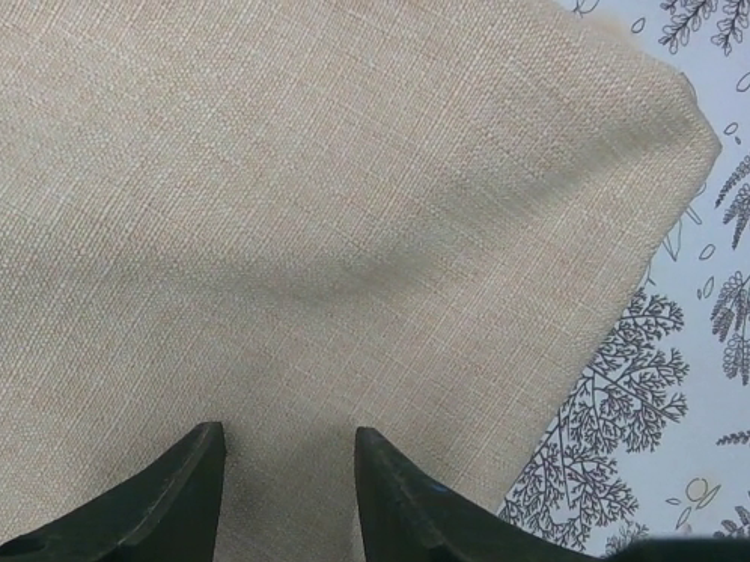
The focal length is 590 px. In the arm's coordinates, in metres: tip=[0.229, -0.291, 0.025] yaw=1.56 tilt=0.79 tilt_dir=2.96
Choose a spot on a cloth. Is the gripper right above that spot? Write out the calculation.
Cloth: pixel (121, 225)
Spot straight below the gripper: (284, 435)
Offset right in the image ≈ -0.040 m
Offset up in the image ≈ 0.052 m
Image right, in the arm's axes = (cos(yaw), sin(yaw)) = (cos(1.56), sin(1.56)) = (0.011, 1.000)
Image up, in the arm's axes = (-sin(yaw), cos(yaw)) = (-1.000, 0.011)
Move = offset right × image right + offset up × image up = -0.040 × (0.011, 1.000) + 0.052 × (-1.000, 0.011) = (-0.052, -0.039) m
Target = tip + move = (0.229, -0.291) + (-0.052, -0.039) = (0.177, -0.330) m
Length of the move = √((-0.052)² + (-0.039)²) = 0.065 m
Lined up (within 0.02 m)? 0.065 ≥ 0.02, so no
